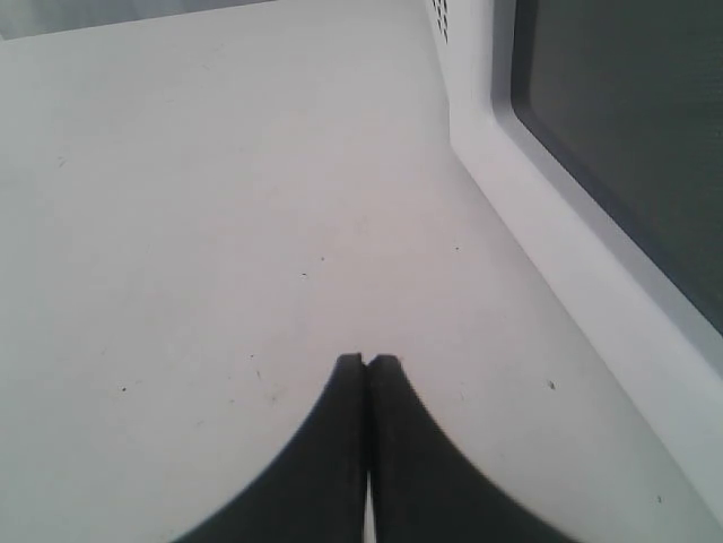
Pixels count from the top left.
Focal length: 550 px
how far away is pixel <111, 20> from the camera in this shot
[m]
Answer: Roughly 0.663 metres from the viewpoint.
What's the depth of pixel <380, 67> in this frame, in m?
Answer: I'd say 0.485 metres.
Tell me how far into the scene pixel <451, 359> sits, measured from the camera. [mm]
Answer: Maybe 248 millimetres.
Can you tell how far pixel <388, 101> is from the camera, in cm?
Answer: The camera is 43.5 centimetres from pixel <388, 101>.
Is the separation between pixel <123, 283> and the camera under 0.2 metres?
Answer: no
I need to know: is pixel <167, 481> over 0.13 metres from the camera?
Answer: yes
